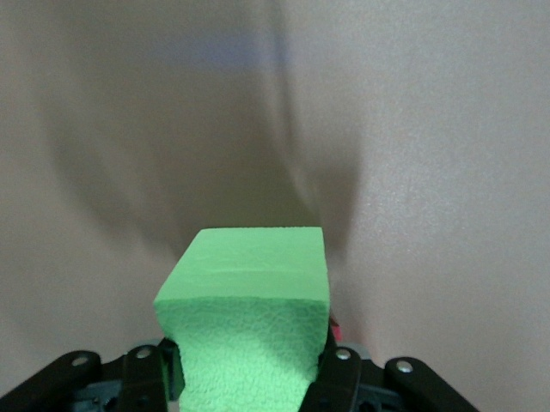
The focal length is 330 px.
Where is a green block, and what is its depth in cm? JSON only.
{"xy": [241, 304], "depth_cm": 10.8}
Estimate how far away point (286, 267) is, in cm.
12.4
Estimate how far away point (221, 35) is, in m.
0.133
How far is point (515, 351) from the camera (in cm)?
17.5
